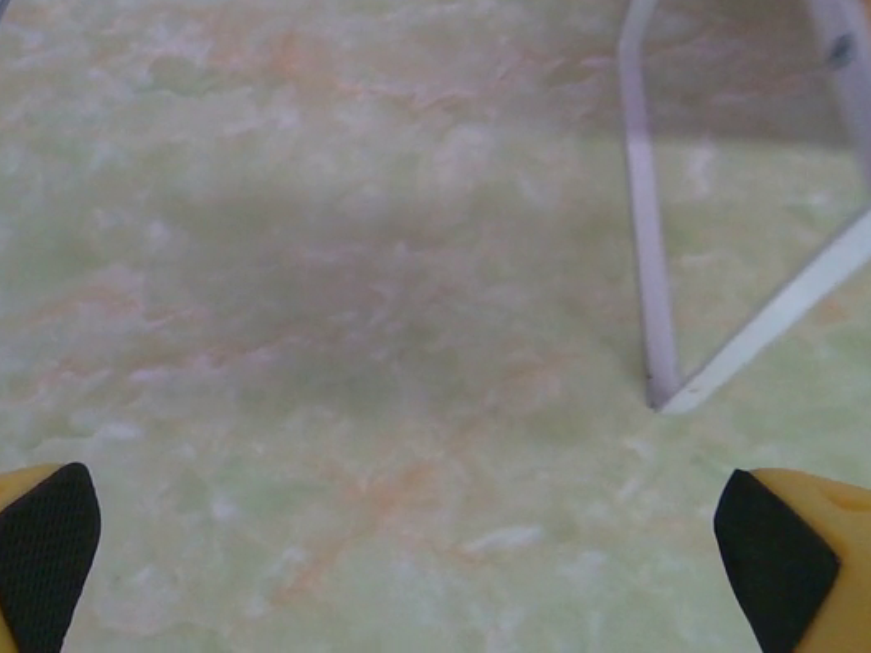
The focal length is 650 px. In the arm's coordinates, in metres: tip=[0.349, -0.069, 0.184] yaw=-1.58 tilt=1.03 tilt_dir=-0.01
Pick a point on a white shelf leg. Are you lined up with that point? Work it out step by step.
White shelf leg: at (650, 190)
Where the gripper would land if lowered vertically: (408, 562)
Offset right in the image ~ 0.115 m
Offset up in the image ~ 0.163 m
Image right, in the arm's axes = (cos(yaw), sin(yaw)) = (cos(-1.58), sin(-1.58)) = (-0.009, -1.000)
Image up, in the arm's axes = (-sin(yaw), cos(yaw)) = (1.000, -0.009)
Move = offset right * image right + offset up * image up = 0.115 * (-0.009, -1.000) + 0.163 * (1.000, -0.009) = (0.162, -0.116) m
Goal = tip + move = (0.349, -0.069) + (0.162, -0.116) = (0.511, -0.185) m
Distance to move = sqrt(0.162**2 + (-0.116)**2) = 0.199 m
Lined up (within 0.02 m)? 0.199 >= 0.02, so no
